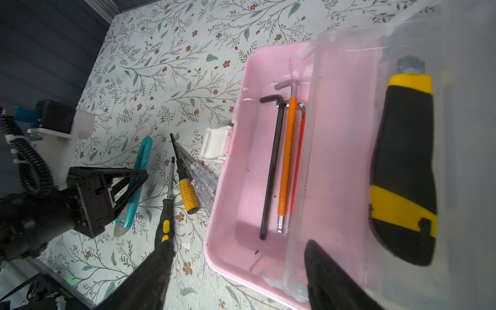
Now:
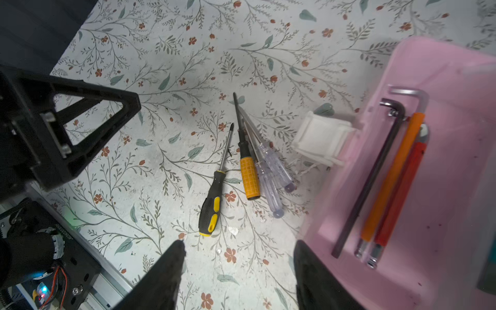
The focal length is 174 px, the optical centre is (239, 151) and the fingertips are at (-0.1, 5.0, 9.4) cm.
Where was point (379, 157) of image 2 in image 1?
[274, 141]
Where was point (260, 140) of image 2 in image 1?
[193, 162]
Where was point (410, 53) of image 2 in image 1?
[260, 60]
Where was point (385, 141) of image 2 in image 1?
[275, 128]
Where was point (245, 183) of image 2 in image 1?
[183, 201]
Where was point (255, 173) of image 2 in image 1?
[190, 190]
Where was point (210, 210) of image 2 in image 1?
[161, 232]
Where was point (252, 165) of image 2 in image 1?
[187, 185]
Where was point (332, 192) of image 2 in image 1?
[220, 183]
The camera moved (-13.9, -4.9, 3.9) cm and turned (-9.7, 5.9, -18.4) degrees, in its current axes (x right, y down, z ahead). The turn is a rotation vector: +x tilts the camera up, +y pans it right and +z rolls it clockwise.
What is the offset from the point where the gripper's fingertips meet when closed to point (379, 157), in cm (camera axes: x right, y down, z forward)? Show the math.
In image 1: (274, 141)
Lens distortion: small
With the camera's turn undone = (274, 141) rotated by (9.7, -5.9, 18.4) degrees = (262, 121)
Parallax in x = 262 − 379 = -117 px
Pixels from centre = 262 − 239 = 23 px
Depth = (focal length × move right − pixels from centre × move ahead) / parallax = (174 × (-13.9) − 23 × 3.9) / (-117) = (-2418.6 − 89.7) / (-117) = -2508.3 / (-117) = 21.4 cm
Right of the camera = (x − centre x) × depth / focal length = (379 − 239) × 21.4 / 174 = 17.2 cm
Down from the camera = (y − centre y) × depth / focal length = (157 − 151) × 21.4 / 174 = 0.7 cm
From the fingertips = (right, down, depth) − fingertips = (17.2, 0.7, 21.4) − (-0.1, 5.0, 9.4) = (17.3, -4.3, 12.0) cm
Between the fingers? no
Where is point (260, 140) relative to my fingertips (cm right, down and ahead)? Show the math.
In image 1: (193, 162)
Lens distortion: small
With the camera's turn undone = (193, 162) rotated by (9.7, -5.9, 18.4) degrees = (176, 114)
Parallax in x = 176 − 260 = -84 px
Pixels from centre = 176 − 239 = -63 px
Depth = (focal length × move right − pixels from centre × move ahead) / parallax = (174 × (-13.9) − (-63) × 3.9) / (-84) = (-2418.6 − (-245.7)) / (-84) = -2172.9 / (-84) = 25.9 cm
Right of the camera ≈ 3.2 cm
Down from the camera ≈ -1.5 cm
From the fingertips = (right, down, depth) − fingertips = (3.2, -1.5, 25.9) − (-0.1, 5.0, 9.4) = (3.3, -6.5, 16.5) cm
Between the fingers? no
